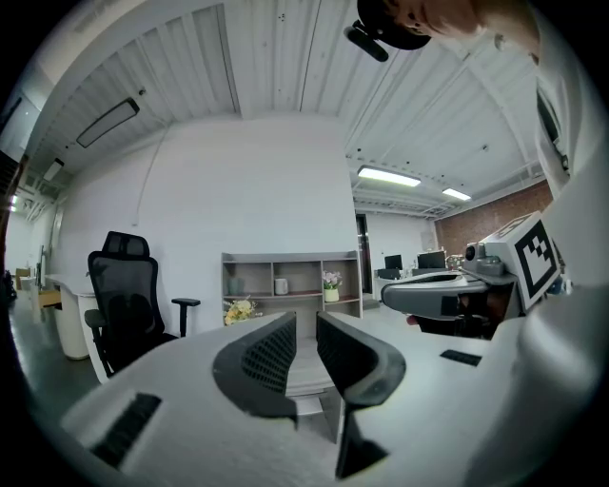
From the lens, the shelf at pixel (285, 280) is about 875 millimeters away.
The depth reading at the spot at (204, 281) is 877 millimeters.
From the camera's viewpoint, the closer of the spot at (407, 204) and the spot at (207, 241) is the spot at (207, 241).
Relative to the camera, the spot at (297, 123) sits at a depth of 1227 millimeters.
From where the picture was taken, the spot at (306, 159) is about 1153 millimeters away.
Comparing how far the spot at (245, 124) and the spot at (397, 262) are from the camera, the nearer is the spot at (245, 124).
